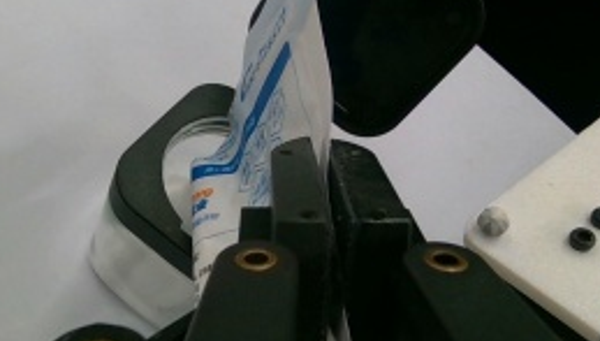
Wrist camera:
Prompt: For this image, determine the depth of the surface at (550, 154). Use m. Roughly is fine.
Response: ~0.45m

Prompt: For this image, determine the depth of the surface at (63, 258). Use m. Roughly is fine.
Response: ~0.22m

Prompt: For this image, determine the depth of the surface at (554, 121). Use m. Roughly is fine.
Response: ~0.49m

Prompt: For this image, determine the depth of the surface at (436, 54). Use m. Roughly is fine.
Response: ~0.19m

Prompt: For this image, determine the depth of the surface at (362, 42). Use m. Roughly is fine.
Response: ~0.19m

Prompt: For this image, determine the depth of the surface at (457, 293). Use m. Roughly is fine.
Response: ~0.07m

